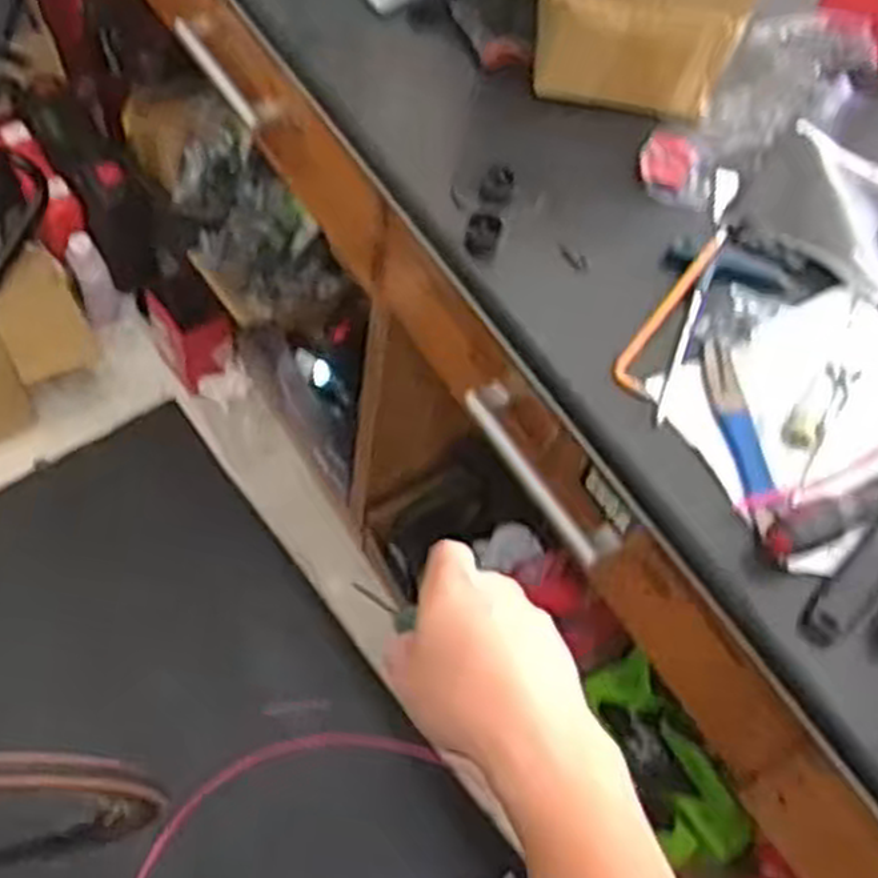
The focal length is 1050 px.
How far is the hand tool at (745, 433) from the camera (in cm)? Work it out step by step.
Opposite edges: (706, 339), (770, 520)
True size across the view ≈ 13.6 cm
Size in pixels = √((770 - 706)² + (520 - 339)²) = 192 px
Distance from the camera = focal length · true size / size in pixels = 1050 · 13.6 / 192 = 74.4 cm
